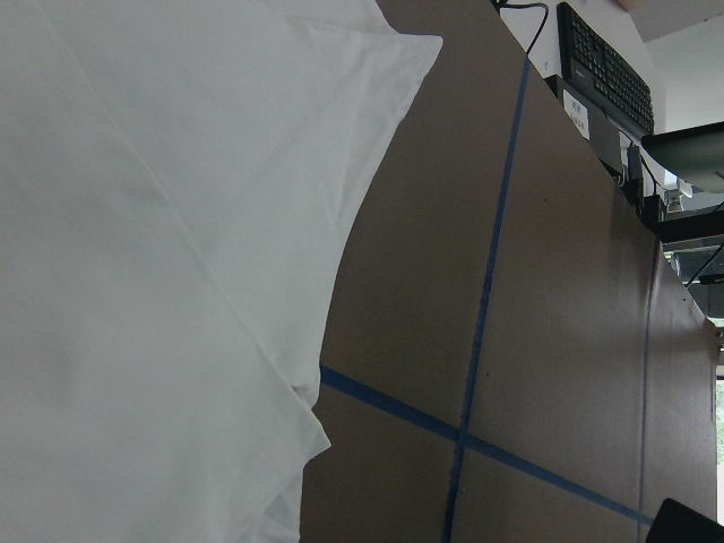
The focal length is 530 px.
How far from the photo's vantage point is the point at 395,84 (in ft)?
1.13

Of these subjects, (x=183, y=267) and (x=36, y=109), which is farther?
(x=183, y=267)

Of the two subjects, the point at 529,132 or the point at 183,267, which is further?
the point at 529,132

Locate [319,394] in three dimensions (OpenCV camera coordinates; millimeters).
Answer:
(-25, 69, 304)

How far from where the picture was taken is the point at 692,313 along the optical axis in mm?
930

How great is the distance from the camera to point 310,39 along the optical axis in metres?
0.32

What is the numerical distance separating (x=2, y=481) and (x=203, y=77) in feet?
0.65

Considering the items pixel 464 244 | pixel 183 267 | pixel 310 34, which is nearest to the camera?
pixel 183 267

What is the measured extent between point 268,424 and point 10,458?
110mm

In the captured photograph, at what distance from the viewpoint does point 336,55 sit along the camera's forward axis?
333 millimetres

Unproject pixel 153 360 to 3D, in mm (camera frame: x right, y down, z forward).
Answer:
(-92, 38, 230)

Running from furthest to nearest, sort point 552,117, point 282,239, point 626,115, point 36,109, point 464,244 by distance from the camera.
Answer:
point 626,115 > point 552,117 > point 464,244 > point 282,239 > point 36,109

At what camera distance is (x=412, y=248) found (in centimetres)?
38.1

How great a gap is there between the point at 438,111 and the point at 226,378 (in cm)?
27.9

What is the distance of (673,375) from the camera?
2.647ft

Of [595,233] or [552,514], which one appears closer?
[552,514]

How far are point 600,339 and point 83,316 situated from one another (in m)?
0.56

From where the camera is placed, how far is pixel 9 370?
19.3 centimetres

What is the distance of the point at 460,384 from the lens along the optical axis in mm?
405

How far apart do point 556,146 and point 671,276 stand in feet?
1.39

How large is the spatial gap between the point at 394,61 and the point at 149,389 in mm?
251

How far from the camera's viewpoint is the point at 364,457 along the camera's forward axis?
32.5cm

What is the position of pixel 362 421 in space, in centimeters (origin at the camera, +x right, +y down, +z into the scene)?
(0.0, 9.1, 32.6)
